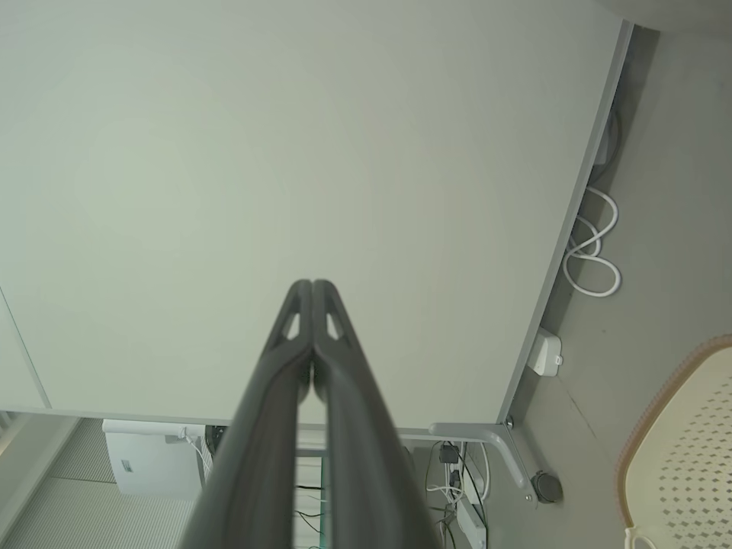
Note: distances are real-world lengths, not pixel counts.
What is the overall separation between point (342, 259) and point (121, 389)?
665 millimetres

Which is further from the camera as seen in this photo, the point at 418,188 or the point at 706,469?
the point at 418,188

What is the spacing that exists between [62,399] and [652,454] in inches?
47.50

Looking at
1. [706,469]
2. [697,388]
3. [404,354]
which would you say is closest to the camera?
[697,388]

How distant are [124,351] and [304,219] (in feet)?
1.80

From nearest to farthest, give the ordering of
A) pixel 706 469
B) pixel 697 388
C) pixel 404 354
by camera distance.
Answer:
1. pixel 697 388
2. pixel 706 469
3. pixel 404 354

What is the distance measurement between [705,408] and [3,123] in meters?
1.09

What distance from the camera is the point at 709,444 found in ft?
1.53

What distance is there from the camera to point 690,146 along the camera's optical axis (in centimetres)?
58.5

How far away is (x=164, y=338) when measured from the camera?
80.2 centimetres

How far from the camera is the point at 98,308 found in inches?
29.49

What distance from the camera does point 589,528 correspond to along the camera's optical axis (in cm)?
77.4

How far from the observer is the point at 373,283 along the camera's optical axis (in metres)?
0.78

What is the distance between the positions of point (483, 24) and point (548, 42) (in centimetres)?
10.8

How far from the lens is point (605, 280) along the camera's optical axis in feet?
2.48

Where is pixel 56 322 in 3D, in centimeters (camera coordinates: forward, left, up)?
(75.8, 70.8, -11.2)

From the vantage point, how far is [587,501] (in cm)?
78.7

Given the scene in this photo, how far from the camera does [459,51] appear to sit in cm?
59.3

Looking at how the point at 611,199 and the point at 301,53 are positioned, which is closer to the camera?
the point at 301,53

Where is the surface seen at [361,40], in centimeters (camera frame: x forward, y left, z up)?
(56.9, 0.8, 36.1)

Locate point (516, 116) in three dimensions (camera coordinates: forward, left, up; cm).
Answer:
(64.9, -24.7, 26.3)

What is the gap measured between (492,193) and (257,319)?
0.54 m

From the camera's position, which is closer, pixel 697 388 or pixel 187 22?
pixel 697 388
